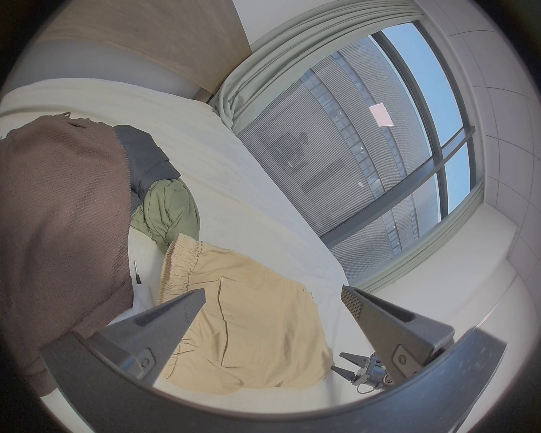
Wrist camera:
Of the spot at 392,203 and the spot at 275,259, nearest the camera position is the spot at 275,259.
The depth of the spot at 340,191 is 126.4 cm.
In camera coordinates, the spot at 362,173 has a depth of 117.0 cm.
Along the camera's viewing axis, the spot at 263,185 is 78.8 cm out.
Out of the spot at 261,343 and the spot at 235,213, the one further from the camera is the spot at 235,213.
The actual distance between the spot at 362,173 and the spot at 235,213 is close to 127.0 cm.
